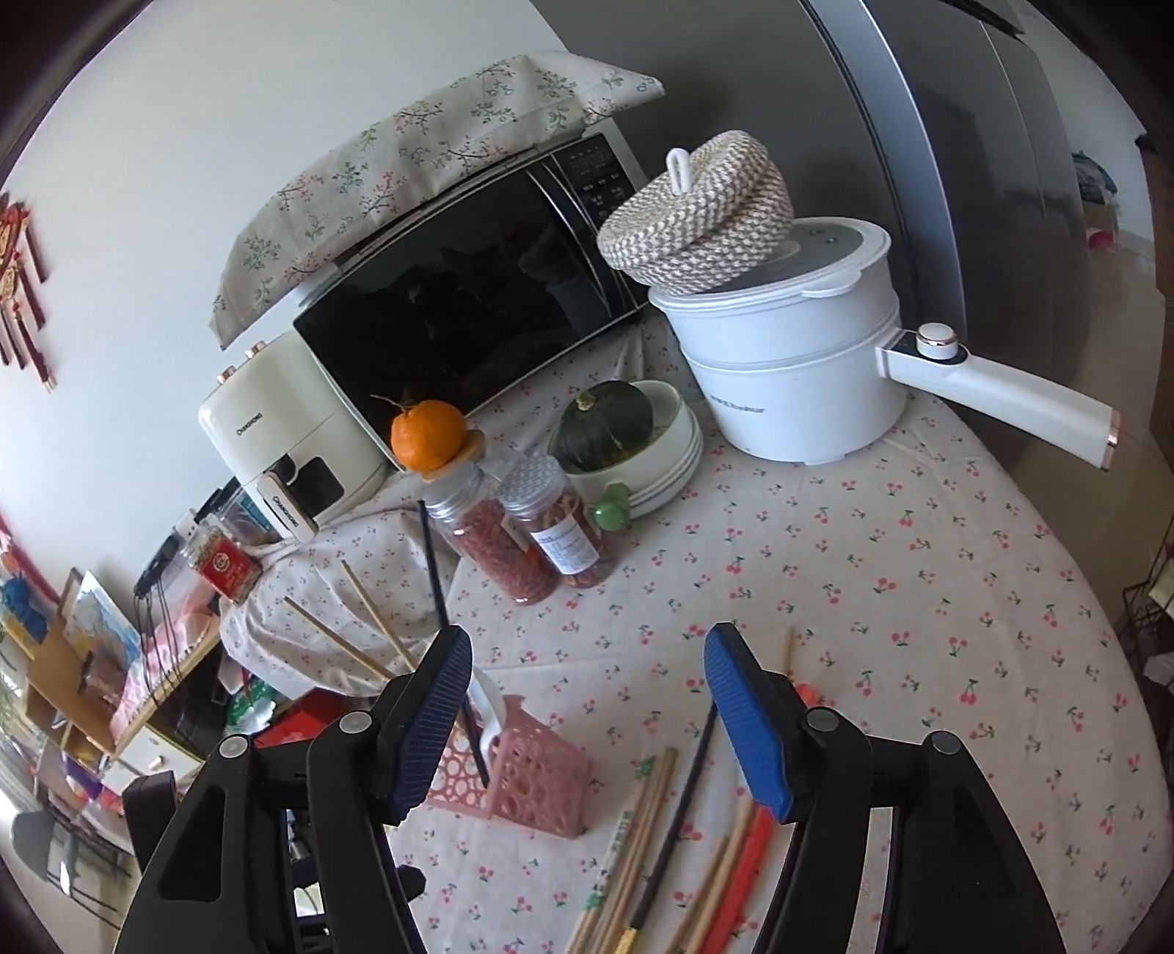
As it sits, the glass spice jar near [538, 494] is 12 cm tall.
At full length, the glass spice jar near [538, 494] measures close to 13 cm.
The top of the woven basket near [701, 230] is 28 cm above the table.
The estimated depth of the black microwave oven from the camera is 48 cm.
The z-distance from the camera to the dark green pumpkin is 42 cm.
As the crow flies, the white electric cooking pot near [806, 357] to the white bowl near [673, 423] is 14 cm.
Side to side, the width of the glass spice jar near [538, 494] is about 5 cm.
